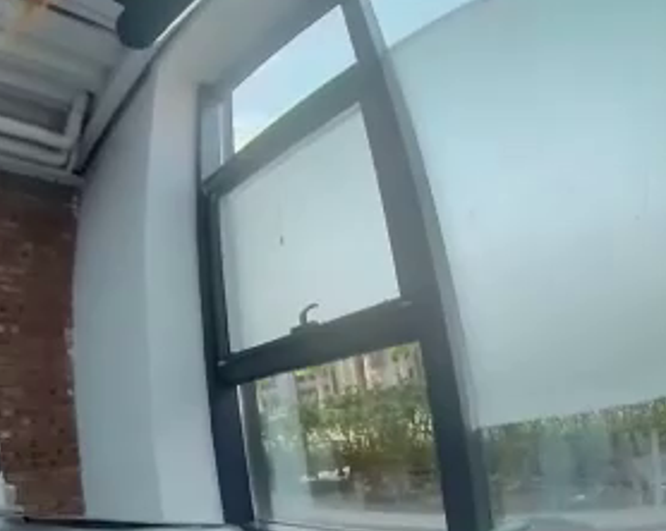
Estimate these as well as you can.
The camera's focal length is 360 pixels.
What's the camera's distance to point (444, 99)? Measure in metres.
1.09

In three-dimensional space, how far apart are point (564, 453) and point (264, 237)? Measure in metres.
1.20

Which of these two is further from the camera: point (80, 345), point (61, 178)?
point (61, 178)

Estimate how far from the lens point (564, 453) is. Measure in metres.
0.66

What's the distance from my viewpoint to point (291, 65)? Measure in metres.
1.61

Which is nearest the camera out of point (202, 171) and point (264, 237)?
point (264, 237)

